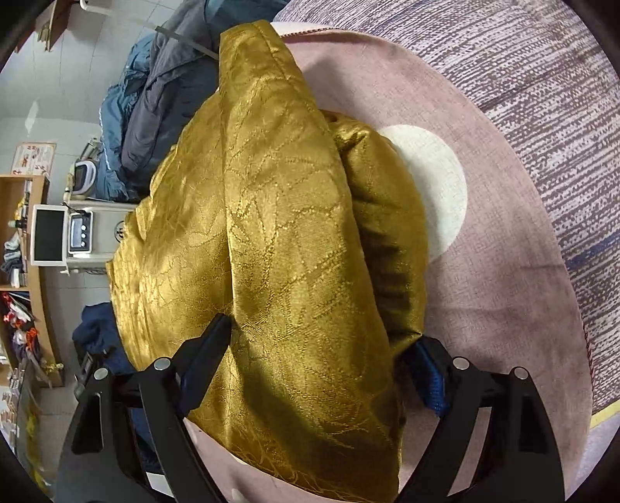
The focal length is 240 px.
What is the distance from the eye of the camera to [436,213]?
0.09 meters

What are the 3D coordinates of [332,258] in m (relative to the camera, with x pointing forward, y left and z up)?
(0.066, -0.006, -0.002)

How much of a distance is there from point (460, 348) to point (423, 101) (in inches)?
4.25

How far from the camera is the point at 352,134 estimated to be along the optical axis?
0.07 m

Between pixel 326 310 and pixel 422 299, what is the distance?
0.128 ft

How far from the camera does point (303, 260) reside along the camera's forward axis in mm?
69

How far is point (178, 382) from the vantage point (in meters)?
0.06

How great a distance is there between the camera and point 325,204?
6.6 centimetres

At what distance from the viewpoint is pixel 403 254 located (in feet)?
0.25

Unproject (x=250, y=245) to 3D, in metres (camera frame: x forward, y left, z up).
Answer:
(0.080, 0.020, 0.002)

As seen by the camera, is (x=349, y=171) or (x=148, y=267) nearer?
(x=349, y=171)

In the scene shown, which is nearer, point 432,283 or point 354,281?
point 354,281

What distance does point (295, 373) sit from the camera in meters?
0.07

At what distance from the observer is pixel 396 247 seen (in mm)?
75

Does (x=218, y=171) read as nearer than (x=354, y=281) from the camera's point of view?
No

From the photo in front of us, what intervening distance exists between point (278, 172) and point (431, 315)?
3.12 inches

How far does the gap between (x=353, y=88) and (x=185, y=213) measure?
117 millimetres

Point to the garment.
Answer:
[279, 217]

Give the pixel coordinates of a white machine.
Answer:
(62, 236)

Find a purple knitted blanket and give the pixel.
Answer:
(543, 77)
